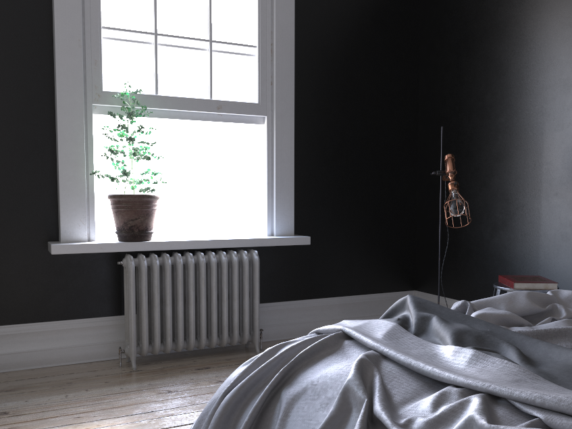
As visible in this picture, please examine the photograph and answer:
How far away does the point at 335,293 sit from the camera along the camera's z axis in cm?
543

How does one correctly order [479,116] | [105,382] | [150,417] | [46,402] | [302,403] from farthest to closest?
[479,116], [105,382], [46,402], [150,417], [302,403]

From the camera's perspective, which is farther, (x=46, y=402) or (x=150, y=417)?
(x=46, y=402)

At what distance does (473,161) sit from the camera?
5082 mm

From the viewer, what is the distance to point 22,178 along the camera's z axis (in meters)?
4.31

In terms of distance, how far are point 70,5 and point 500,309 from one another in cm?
350

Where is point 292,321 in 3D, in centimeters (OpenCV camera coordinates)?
(5, 94, 523)

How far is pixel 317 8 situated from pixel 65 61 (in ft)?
7.17

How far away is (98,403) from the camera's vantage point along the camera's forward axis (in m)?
3.60

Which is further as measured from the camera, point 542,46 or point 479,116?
point 479,116

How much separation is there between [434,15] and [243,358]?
139 inches

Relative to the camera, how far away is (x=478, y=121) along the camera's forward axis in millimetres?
5032

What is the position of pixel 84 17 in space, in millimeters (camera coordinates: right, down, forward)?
(-1430, -1391, 4371)

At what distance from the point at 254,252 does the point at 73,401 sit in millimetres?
1717

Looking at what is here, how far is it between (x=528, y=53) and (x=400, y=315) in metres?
2.94

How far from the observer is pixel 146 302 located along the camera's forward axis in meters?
4.32

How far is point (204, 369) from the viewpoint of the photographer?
431 centimetres

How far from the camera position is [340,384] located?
2.01m

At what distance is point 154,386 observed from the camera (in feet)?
12.8

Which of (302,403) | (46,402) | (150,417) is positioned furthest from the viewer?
(46,402)

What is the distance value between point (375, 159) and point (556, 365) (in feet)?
12.6

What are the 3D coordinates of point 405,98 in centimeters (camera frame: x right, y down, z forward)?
(113, -110, 570)

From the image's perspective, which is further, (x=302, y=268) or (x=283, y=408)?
(x=302, y=268)
